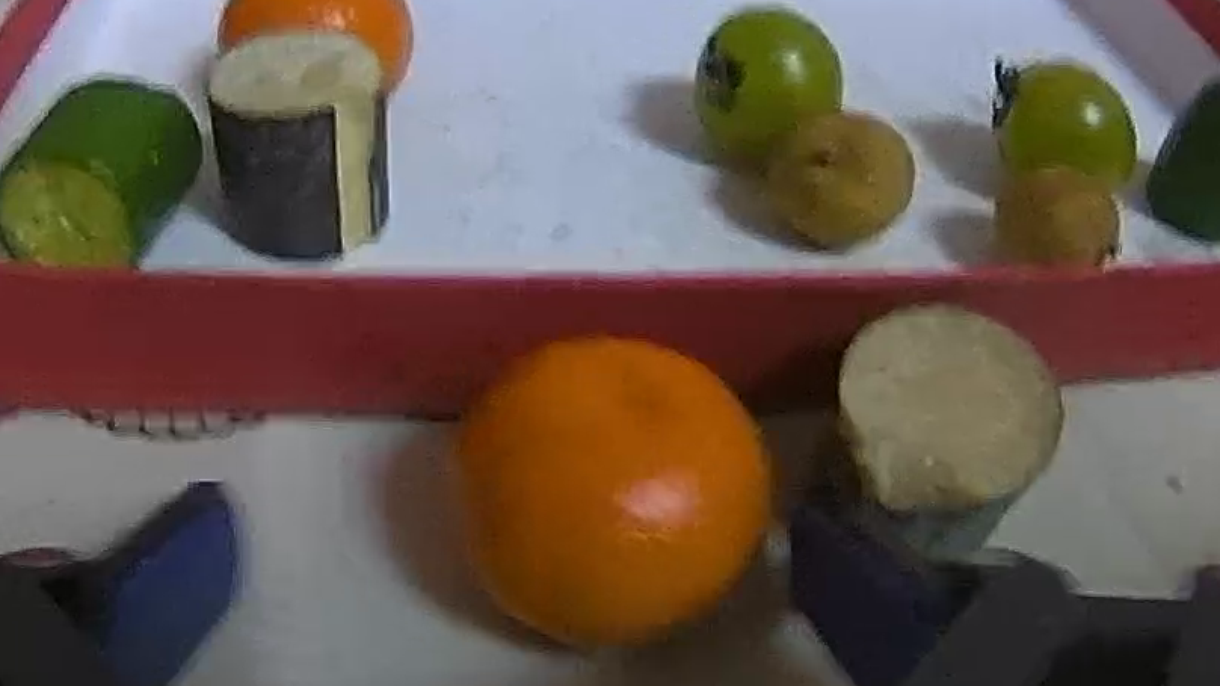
After exchanging the positions of the small dark green avocado-like fruit at pixel (1208, 188) and the orange at pixel (612, 473), would the camera see the orange at pixel (612, 473) as the more distant of the two? yes
Taking x as the pixel column, increasing rightward, which object would argmin over x return: the orange at pixel (612, 473) or the small dark green avocado-like fruit at pixel (1208, 188)? the orange
Sliding a ruler held flat across the picture from its bottom edge upward, which of the small dark green avocado-like fruit at pixel (1208, 188) or the orange at pixel (612, 473) does the ruler reach first? the orange
Is the claim 'the small dark green avocado-like fruit at pixel (1208, 188) is nearer the camera than the orange at pixel (612, 473)' true? no
Suppose wrapping paper unrolled sideways across the frame reached the small dark green avocado-like fruit at pixel (1208, 188) first and the orange at pixel (612, 473) second. Which edge, left or right, did it start at? right
